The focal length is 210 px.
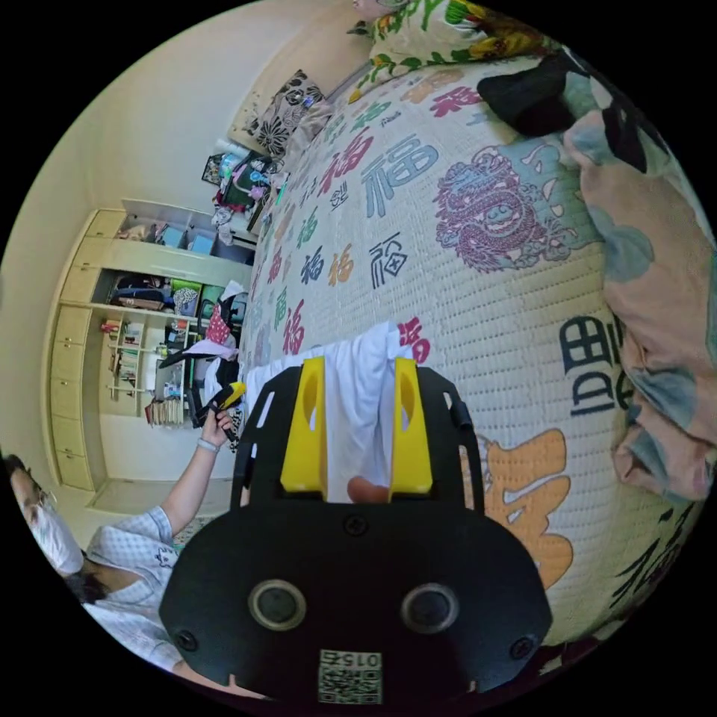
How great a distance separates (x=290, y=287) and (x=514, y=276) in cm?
42.6

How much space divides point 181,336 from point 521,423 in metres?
2.779

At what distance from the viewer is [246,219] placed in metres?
1.516

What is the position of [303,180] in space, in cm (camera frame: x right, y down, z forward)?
(-20.7, -67.6, 58.4)

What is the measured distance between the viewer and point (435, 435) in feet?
0.241

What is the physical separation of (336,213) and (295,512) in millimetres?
422

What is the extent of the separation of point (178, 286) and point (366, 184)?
2568 millimetres

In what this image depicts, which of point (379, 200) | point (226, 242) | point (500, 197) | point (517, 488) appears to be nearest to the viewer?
point (517, 488)

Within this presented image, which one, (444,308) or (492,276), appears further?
(444,308)

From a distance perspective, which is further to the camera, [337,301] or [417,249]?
[337,301]

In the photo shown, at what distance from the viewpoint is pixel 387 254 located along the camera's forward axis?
0.224 m

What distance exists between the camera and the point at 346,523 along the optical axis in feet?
0.149

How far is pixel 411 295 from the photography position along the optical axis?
0.643 ft

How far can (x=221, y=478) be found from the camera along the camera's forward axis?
2.213 meters

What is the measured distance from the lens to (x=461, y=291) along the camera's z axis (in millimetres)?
157

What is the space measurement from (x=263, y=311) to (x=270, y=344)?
19.0 cm

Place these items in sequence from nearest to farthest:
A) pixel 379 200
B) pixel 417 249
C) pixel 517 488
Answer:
1. pixel 517 488
2. pixel 417 249
3. pixel 379 200

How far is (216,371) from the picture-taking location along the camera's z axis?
696 mm

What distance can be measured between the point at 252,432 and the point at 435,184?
28.2cm

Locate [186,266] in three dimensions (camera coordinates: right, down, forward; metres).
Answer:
(-1.938, -1.090, 1.720)

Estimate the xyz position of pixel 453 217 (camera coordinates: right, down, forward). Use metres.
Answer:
(0.090, -0.141, 0.162)

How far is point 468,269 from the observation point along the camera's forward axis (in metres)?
0.153
